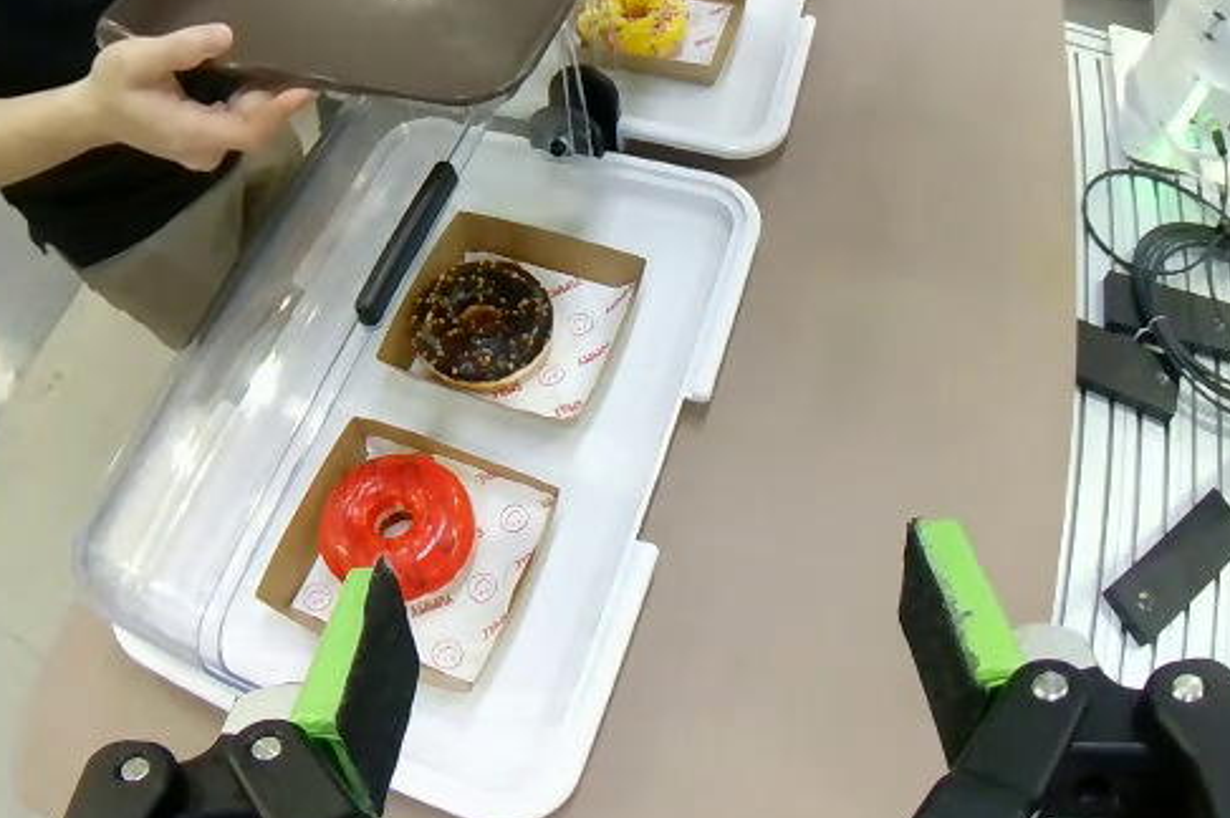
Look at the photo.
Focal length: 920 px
Operator: Width of the chocolate donut @ (481,321) greater than 6 centimeters? True or false?
Robot: true
Operator: Camera-wise, the yellow donut @ (637,18) or the red-glazed donut @ (390,491), which is closer? Reply in plain English.
Robot: It looks like the red-glazed donut is nearer.
Operator: Order the chocolate donut @ (481,321) and the cardboard box @ (296,554) by distance to the camera: which is closest? Reply in plain English.
Robot: Going with the cardboard box.
